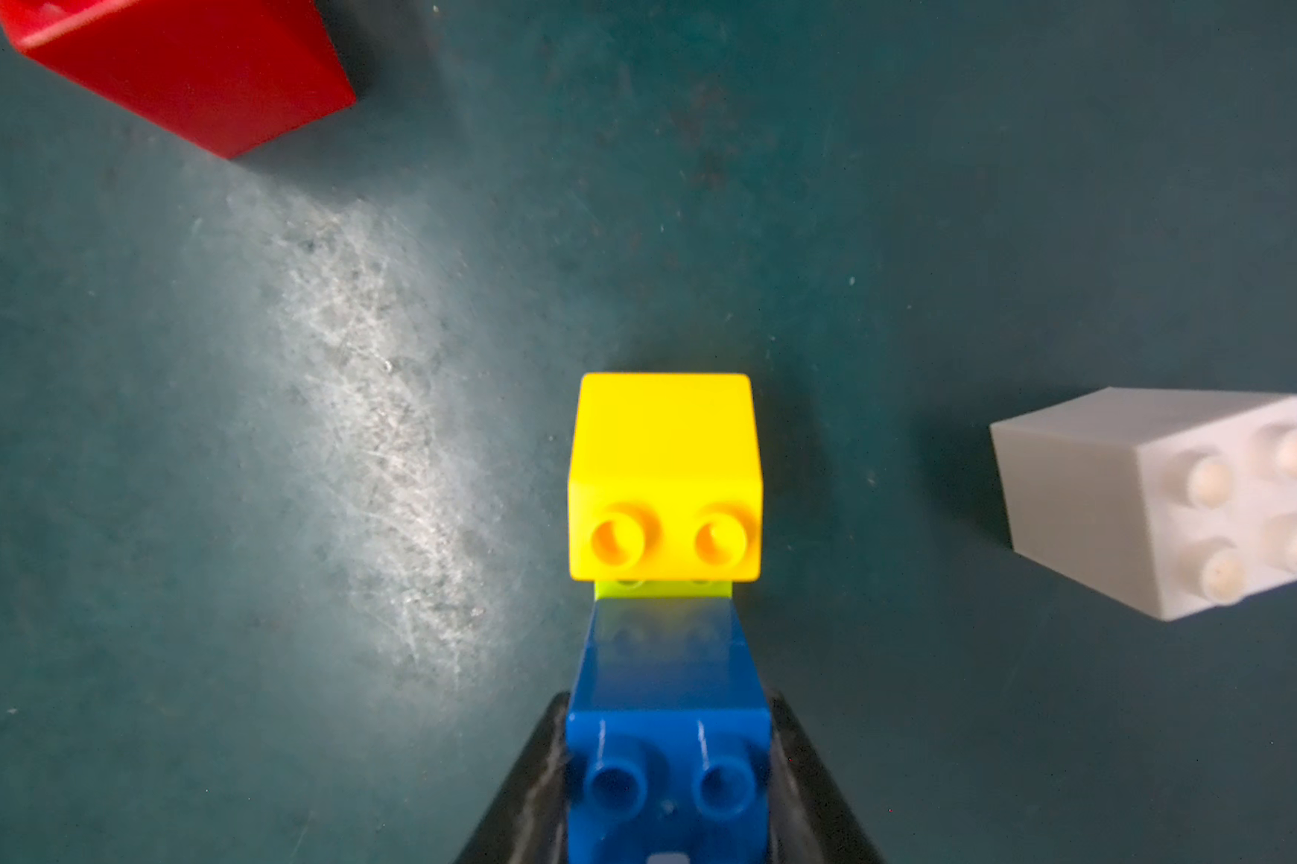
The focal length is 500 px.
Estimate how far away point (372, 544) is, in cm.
12.2
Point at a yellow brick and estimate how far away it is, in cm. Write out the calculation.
Position in the image: (664, 476)
Edges: (665, 374), (665, 579)
Size in pixels = 579 - 374 = 205 px
Actual size ≈ 4.0 cm
Depth = focal length · actual size / size in pixels = 500 · 4.0 / 205 = 9.8 cm
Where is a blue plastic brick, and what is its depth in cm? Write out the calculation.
Position in the image: (669, 715)
Edges: (568, 745), (769, 745)
Size in pixels = 769 - 568 = 201 px
Actual size ≈ 3.1 cm
Depth = focal length · actual size / size in pixels = 500 · 3.1 / 201 = 7.7 cm
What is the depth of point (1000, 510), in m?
0.131
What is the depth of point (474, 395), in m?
0.120
